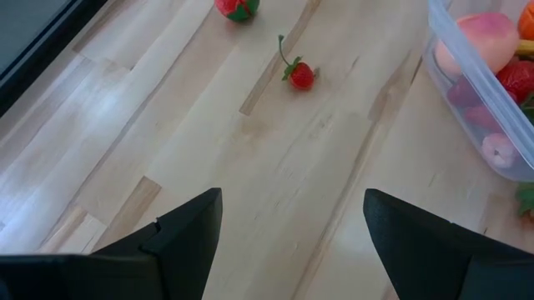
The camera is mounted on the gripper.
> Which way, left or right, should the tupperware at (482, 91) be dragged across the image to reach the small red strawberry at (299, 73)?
Left
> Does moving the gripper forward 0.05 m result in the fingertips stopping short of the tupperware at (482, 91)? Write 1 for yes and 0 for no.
1
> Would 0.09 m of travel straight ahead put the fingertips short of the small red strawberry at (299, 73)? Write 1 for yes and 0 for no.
1
